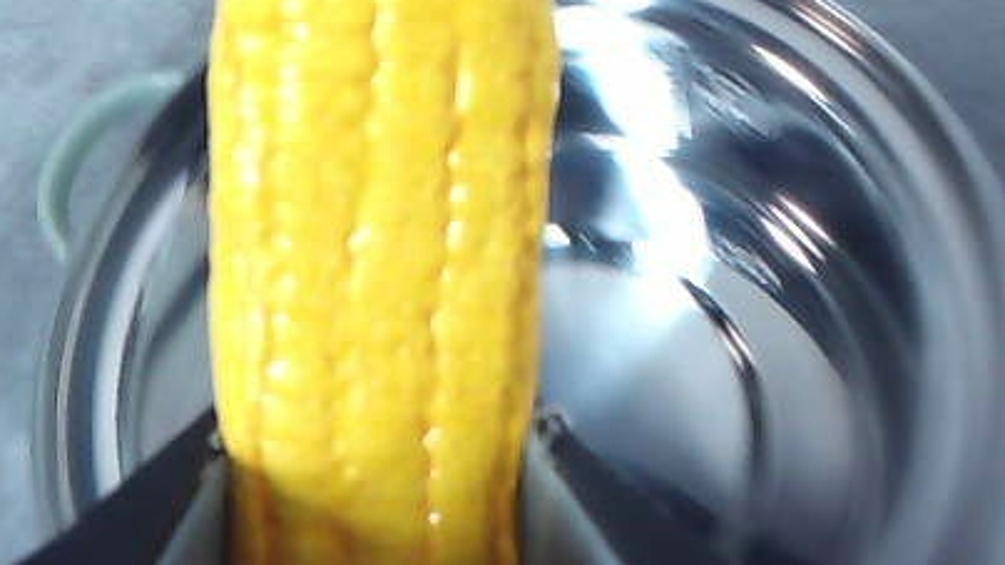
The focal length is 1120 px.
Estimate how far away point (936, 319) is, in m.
0.247
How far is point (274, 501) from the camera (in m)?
0.122
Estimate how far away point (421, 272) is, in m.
0.118
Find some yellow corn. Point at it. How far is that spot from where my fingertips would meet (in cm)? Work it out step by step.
Where the fingertips would meet: at (389, 433), depth ~ 13.4 cm
Yellow corn: at (384, 58), depth ~ 11.6 cm
Ahead = object depth - fingertip depth = 11.6 - 13.4 = -1.8 cm
Right of the fingertips ~ -0.1 cm
Down from the fingertips ~ -4.2 cm
Distance = sqrt(ahead**2 + right**2 + down**2) = sqrt((-1.8)**2 + (-0.1)**2 + (-4.2)**2) = 4.6 cm
